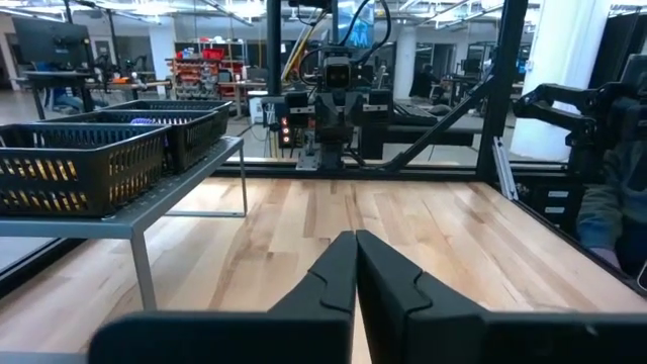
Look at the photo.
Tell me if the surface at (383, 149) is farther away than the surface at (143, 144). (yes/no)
yes
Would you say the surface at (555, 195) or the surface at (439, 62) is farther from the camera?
the surface at (439, 62)
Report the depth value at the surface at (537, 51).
approx. 315cm
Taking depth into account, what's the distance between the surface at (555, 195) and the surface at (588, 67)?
approx. 317cm
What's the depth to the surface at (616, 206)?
approx. 70cm
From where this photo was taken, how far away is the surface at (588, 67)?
approx. 302cm
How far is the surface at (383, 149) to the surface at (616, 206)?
approx. 65cm
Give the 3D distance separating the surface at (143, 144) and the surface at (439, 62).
approx. 385cm
